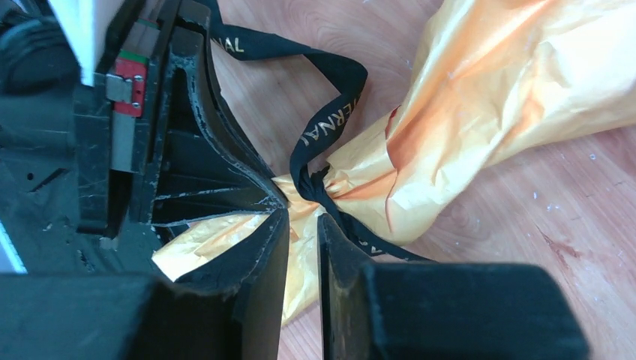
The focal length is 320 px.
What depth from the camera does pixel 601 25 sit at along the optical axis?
0.120m

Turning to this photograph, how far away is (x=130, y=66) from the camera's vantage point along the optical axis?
9.4 centimetres

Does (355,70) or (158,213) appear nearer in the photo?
(158,213)

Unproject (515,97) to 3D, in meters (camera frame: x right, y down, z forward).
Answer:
(0.084, -0.034, 0.134)

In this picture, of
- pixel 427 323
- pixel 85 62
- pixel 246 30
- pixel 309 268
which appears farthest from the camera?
pixel 246 30

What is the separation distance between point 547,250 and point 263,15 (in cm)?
25.0

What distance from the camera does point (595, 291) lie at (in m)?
0.195

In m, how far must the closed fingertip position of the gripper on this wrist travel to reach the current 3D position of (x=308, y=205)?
0.040

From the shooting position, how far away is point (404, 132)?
0.162 m

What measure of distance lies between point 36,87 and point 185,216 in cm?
8.9

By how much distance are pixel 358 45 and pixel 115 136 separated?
0.170 metres

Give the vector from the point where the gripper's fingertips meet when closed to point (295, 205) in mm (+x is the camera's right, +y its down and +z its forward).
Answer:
(-5, -2, 44)

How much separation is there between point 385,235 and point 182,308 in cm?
13.4

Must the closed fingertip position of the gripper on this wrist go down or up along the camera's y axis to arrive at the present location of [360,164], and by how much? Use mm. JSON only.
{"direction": "up", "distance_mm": 25}

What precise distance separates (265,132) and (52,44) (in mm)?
136

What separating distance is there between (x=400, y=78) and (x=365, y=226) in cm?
10.9

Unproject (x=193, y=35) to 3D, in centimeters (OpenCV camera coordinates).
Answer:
(-4.4, -5.2, 11.7)

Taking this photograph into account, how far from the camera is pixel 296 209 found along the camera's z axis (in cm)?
19.4

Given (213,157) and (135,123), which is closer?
(135,123)

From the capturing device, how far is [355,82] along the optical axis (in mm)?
205

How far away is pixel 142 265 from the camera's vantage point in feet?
0.823

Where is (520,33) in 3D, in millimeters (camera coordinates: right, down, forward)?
(87, -61, 134)

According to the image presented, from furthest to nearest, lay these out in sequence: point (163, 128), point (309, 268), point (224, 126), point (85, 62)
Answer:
point (309, 268)
point (224, 126)
point (163, 128)
point (85, 62)

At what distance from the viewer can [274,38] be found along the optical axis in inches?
8.58

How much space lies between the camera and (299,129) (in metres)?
0.230

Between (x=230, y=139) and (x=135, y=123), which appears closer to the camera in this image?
(x=135, y=123)

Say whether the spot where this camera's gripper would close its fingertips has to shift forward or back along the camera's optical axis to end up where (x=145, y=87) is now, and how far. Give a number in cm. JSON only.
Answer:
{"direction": "back", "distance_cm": 5.2}
